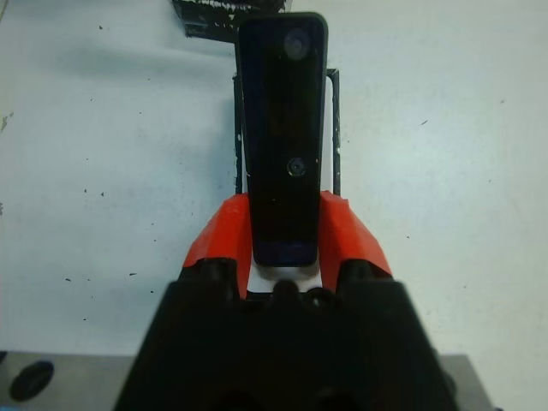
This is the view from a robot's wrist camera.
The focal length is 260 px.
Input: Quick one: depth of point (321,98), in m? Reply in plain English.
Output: Close to 0.092 meters.
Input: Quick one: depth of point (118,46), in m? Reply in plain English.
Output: Close to 0.139 meters.
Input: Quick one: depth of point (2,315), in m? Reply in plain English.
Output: Close to 0.136 meters.
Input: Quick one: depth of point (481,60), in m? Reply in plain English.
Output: Close to 0.138 meters.
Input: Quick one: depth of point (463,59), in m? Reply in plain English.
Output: Close to 0.138 meters.
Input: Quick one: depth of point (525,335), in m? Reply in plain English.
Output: Close to 0.138 meters.
